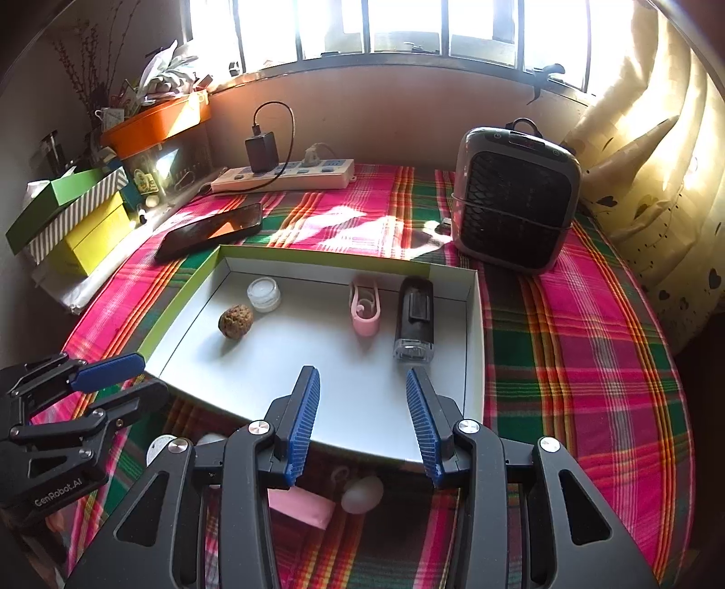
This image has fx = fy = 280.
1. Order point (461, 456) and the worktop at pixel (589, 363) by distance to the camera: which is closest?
point (461, 456)
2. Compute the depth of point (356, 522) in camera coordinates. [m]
0.123 metres
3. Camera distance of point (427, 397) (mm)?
94 millimetres
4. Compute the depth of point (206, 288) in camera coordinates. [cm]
23.9 centimetres
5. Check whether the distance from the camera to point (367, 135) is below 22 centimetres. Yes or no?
no
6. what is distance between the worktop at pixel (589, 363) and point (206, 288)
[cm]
35.8 centimetres
